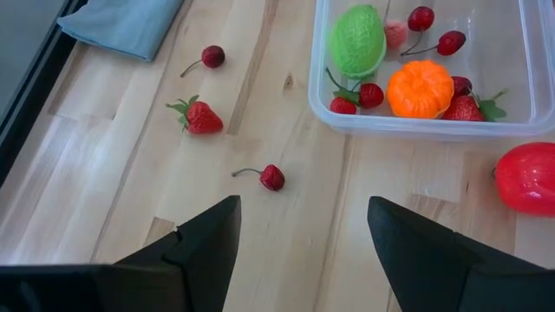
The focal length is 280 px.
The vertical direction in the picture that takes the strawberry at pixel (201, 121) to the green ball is up.
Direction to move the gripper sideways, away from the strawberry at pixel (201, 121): right.
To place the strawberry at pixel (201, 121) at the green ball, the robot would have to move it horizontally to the right in the image.
